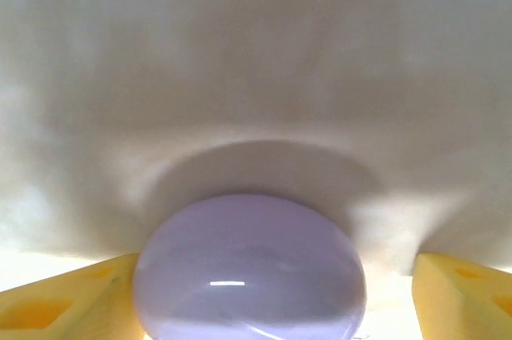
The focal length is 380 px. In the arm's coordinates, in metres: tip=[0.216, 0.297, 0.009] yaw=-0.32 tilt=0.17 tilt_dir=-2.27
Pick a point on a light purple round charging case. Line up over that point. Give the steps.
Light purple round charging case: at (245, 274)
Going straight down, the gripper lands at: (283, 272)
Offset right in the picture ≈ -0.007 m
Offset up in the picture ≈ 0.017 m
Picture right, in the arm's axes = (cos(yaw), sin(yaw)) = (cos(-0.32), sin(-0.32)) = (0.949, -0.315)
Picture up, in the arm's axes = (-sin(yaw), cos(yaw)) = (0.315, 0.949)
Move = offset right * picture right + offset up * picture up = -0.007 * (0.949, -0.315) + 0.017 * (0.315, 0.949) = (-0.001, 0.018) m
Target = tip + move = (0.216, 0.297) + (-0.001, 0.018) = (0.215, 0.315) m
Distance to move = sqrt((-0.001)^2 + 0.018^2) = 0.018 m
Lined up before the move (within 0.02 m)? 0.018 < 0.02, so yes
